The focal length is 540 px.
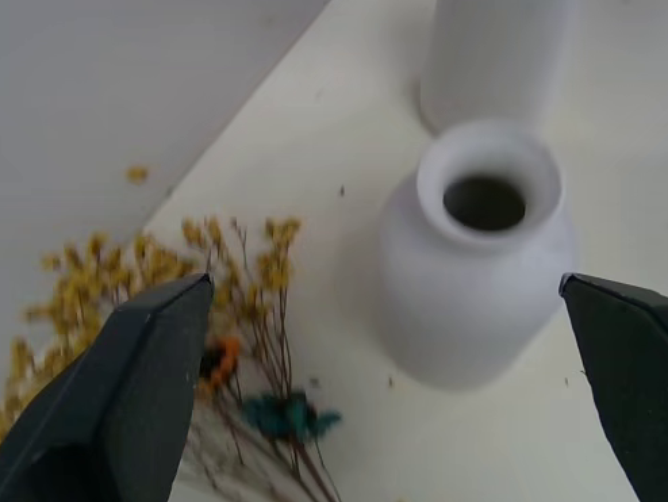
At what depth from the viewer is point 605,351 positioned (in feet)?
0.294

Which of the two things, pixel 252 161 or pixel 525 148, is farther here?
pixel 252 161

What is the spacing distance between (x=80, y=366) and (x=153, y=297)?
1.9 cm

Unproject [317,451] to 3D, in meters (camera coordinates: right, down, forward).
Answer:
(-0.008, 0.099, 0.262)

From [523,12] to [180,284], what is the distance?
0.220m

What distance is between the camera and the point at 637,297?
8.4cm

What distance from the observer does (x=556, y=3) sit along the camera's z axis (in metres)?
0.246

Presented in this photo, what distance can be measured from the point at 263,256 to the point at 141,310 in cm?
22.9

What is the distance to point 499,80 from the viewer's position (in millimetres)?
279

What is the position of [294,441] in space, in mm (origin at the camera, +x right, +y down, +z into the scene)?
(-19, 93, 259)

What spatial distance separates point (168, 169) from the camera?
349mm

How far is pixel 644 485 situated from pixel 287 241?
24.6 cm

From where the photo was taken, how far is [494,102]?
0.292 metres

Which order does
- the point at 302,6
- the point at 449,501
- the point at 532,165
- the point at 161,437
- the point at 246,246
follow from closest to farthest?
the point at 161,437 < the point at 532,165 < the point at 449,501 < the point at 246,246 < the point at 302,6

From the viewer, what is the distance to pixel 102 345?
0.071m

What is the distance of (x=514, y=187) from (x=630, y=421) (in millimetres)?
107

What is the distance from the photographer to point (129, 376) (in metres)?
0.067

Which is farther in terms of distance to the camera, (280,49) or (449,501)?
(280,49)

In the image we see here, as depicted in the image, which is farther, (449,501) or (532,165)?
(449,501)

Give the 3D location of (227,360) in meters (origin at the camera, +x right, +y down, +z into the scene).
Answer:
(-0.050, 0.052, 0.251)

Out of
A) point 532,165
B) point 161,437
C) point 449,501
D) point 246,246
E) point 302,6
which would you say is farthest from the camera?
point 302,6

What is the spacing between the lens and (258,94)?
368 mm
